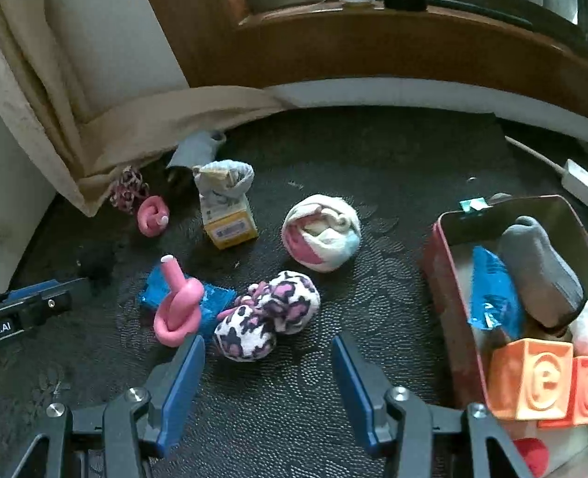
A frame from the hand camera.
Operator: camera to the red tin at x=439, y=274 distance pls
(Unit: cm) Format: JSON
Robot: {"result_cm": 19.8}
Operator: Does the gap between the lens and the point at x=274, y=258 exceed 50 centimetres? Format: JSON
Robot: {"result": false}
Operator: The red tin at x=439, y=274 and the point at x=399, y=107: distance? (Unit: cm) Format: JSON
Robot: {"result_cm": 30.5}
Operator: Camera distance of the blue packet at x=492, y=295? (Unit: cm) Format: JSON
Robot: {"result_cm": 14.8}
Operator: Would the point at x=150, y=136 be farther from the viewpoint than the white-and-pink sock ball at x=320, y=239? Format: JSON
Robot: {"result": true}
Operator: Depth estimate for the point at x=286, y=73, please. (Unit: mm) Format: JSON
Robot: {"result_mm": 384}
